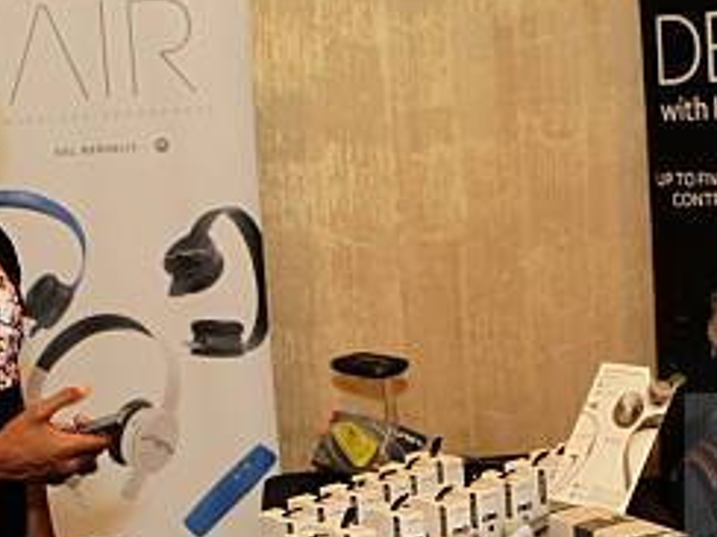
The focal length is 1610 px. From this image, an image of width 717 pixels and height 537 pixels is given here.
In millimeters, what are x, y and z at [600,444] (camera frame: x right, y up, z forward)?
(363, -265, 2393)

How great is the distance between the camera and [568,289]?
401 cm

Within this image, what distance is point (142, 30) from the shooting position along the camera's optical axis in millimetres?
3497

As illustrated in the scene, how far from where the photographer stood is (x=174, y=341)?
3.53m

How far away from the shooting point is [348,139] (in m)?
3.96

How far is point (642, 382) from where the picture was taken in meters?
2.40

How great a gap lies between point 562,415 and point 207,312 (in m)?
1.01

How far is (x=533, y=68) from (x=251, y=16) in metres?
0.70

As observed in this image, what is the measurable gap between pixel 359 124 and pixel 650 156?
0.76 meters

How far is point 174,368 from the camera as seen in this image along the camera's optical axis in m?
3.54

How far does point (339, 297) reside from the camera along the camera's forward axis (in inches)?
157

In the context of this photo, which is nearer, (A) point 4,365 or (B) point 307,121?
(A) point 4,365

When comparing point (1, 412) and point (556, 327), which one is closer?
point (1, 412)

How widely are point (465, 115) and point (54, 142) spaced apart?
3.33ft

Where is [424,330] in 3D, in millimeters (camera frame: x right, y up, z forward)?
(164, -153, 4003)

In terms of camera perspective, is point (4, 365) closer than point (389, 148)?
Yes

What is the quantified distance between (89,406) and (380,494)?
44.8 inches

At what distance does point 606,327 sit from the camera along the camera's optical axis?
403cm

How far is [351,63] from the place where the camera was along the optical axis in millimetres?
3940

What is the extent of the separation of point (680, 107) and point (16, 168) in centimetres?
142

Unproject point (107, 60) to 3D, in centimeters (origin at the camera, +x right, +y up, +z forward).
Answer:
(-53, 44, 350)
